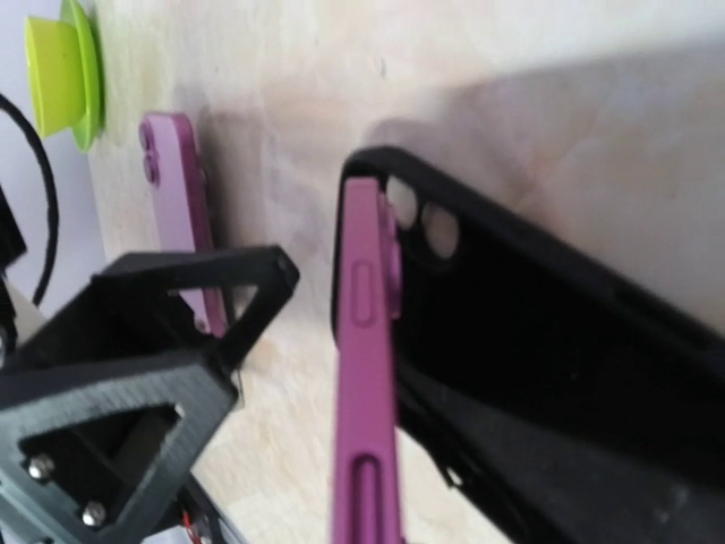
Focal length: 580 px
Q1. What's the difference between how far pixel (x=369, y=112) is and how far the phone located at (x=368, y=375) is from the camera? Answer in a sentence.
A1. The depth of pixel (x=369, y=112) exceeds that of the phone located at (x=368, y=375) by 9.2 cm.

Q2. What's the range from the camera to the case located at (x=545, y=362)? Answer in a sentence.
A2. The case located at (x=545, y=362) lies at roughly 12.7 cm from the camera.

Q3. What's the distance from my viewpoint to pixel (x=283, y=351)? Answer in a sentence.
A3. Along the camera's viewing axis, pixel (x=283, y=351) is 25.9 cm out.

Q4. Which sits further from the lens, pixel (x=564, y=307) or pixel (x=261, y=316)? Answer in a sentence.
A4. Comparing pixel (x=261, y=316) with pixel (x=564, y=307), the object at greater depth is pixel (x=261, y=316).

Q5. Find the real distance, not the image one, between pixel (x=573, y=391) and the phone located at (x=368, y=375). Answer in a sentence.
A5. The estimated distance from the phone located at (x=368, y=375) to pixel (x=573, y=391) is 6.8 cm.

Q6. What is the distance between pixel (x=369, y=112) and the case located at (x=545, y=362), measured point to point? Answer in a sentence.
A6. A string stretched from pixel (x=369, y=112) to the case located at (x=545, y=362) would measure 8.7 cm.

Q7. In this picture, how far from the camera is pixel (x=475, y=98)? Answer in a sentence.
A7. Measured from the camera, pixel (x=475, y=98) is 13.1 cm away.

